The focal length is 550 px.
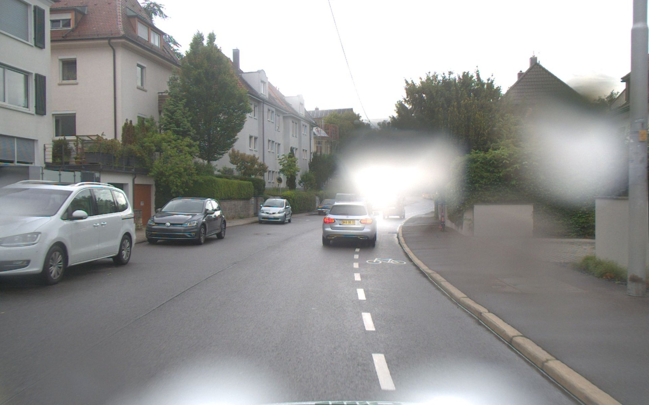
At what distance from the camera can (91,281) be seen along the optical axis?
30.2 ft

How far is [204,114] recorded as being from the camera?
33.6 meters

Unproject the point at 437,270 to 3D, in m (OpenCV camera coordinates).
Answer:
(2.25, 1.42, 11.42)

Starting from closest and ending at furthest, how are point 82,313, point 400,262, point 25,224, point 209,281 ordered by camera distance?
point 82,313 → point 25,224 → point 209,281 → point 400,262

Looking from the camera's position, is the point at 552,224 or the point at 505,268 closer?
the point at 505,268

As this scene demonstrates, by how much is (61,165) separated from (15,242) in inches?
718

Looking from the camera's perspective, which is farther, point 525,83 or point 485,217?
point 525,83

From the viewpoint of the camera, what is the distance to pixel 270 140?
53.0 meters

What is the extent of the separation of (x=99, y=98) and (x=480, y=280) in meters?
27.8

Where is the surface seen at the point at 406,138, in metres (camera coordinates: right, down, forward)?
(4.27, -3.24, 30.37)

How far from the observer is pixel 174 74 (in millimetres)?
32366

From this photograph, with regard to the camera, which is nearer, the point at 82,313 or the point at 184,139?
the point at 82,313

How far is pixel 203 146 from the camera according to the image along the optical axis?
114 ft

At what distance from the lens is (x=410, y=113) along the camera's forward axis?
29.3 metres

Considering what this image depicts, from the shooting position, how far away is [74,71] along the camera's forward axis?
35.7 metres

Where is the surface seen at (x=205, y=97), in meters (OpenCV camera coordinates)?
(-7.57, -5.91, 33.18)

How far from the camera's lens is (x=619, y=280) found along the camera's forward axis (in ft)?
29.8

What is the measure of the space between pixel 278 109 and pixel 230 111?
22.3 meters

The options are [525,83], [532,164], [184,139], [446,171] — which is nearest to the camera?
[532,164]

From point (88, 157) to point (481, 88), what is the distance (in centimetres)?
2191

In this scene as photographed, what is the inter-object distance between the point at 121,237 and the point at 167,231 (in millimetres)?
5299

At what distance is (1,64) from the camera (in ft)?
73.8

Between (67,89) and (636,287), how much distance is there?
104 ft
